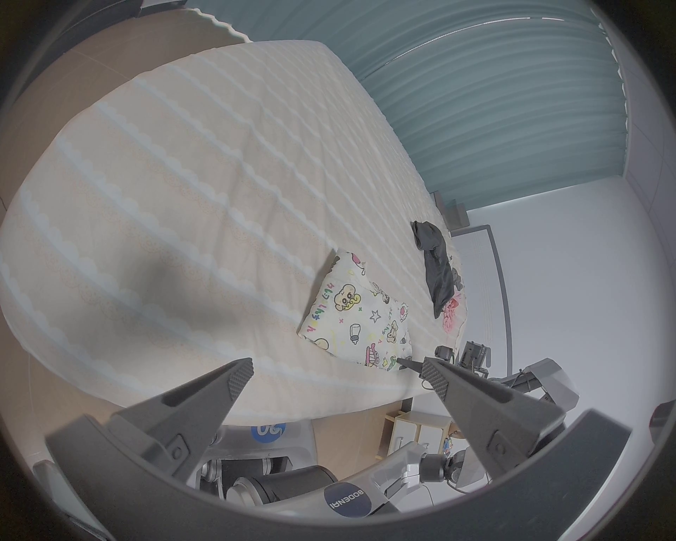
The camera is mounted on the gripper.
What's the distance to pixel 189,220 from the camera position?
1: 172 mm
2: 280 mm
1
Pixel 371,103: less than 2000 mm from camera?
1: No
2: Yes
2
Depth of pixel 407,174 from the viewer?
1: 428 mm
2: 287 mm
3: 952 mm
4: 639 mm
3
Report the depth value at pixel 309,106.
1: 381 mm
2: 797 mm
1
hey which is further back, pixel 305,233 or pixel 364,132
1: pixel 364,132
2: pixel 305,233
1
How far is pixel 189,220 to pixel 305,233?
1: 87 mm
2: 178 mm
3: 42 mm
2
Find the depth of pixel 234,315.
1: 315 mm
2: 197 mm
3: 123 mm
2
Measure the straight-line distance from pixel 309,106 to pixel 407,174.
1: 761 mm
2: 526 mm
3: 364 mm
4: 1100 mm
1
